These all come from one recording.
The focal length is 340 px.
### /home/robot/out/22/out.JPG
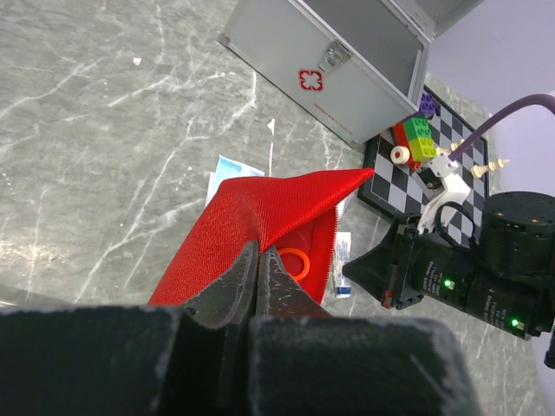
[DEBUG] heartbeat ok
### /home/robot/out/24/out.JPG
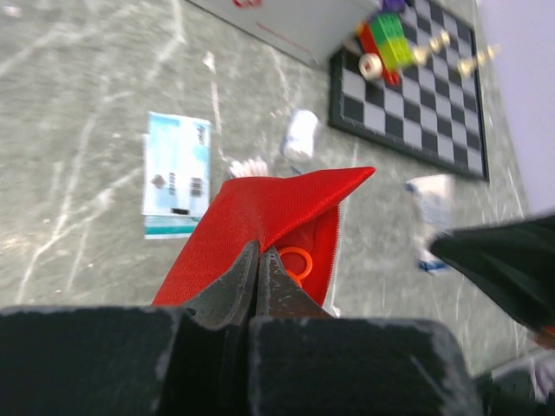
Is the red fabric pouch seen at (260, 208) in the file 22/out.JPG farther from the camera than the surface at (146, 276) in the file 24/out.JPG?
no
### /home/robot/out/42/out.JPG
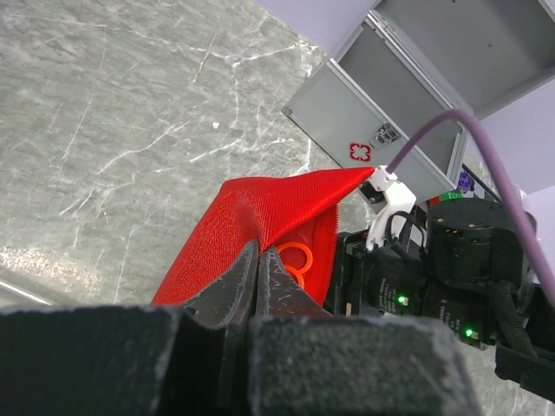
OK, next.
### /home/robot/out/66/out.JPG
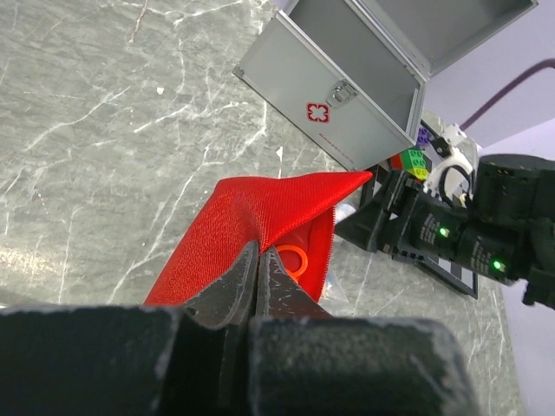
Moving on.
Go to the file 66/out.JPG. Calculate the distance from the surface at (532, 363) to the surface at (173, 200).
770 millimeters
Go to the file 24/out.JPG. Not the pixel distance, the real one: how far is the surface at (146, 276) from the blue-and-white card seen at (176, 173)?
99 millimeters
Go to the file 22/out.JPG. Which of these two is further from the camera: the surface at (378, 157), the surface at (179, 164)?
the surface at (378, 157)
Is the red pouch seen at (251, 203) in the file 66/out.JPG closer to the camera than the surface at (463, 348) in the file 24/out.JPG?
yes
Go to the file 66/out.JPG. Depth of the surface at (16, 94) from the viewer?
319 millimeters
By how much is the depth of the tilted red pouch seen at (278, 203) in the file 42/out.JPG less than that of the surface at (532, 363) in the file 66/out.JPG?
511 millimeters
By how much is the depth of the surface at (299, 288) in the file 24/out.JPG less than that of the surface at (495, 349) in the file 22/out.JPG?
484 millimeters
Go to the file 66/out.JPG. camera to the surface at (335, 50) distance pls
563 millimeters
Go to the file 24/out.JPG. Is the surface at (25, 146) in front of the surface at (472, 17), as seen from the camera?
yes
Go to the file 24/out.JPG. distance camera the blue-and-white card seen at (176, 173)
323 millimeters
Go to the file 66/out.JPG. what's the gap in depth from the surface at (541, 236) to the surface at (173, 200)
100 millimeters
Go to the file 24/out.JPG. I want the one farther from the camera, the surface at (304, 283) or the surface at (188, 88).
the surface at (188, 88)
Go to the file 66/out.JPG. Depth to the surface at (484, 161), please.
300 millimeters
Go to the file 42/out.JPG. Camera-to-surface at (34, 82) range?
348 millimeters
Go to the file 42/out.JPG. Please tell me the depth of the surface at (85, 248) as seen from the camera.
323 millimeters
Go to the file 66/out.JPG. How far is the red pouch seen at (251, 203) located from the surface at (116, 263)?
216 millimeters
